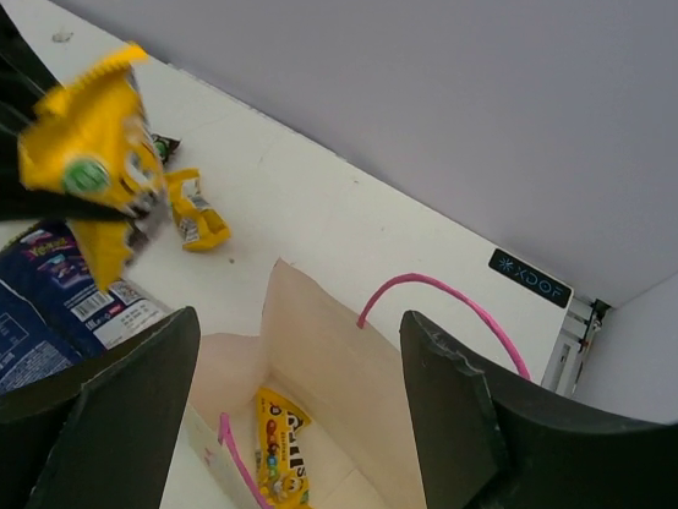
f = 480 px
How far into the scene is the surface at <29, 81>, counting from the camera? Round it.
~8 inches
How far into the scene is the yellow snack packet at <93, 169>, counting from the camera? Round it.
~7 inches
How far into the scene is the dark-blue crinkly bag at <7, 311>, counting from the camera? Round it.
~18 inches
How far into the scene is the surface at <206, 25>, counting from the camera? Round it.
~25 inches
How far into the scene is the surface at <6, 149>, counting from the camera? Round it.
~7 inches
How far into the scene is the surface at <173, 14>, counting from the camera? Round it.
~26 inches
